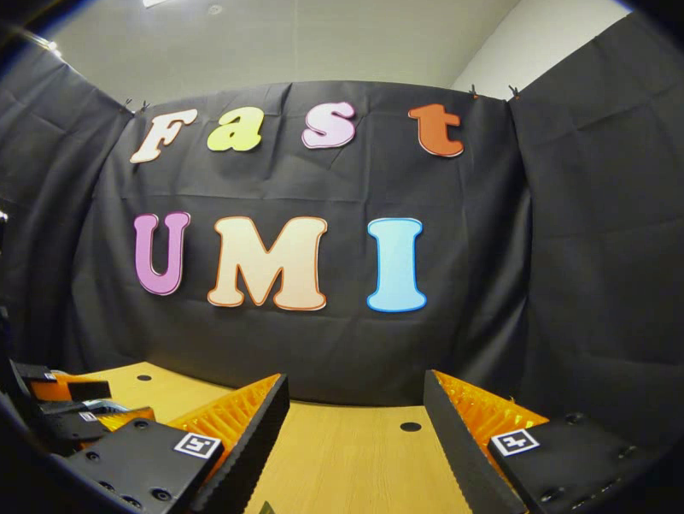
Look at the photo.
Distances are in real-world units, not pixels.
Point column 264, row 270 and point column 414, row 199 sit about 52.5 cm from each other.
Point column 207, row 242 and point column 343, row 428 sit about 72.2 cm from each other.
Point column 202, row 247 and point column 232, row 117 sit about 61.3 cm from each other.
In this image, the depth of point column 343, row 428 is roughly 57.0 cm.
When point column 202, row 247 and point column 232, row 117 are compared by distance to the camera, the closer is point column 202, row 247.
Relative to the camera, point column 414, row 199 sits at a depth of 82.6 cm.
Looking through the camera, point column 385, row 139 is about 86.8 cm away.
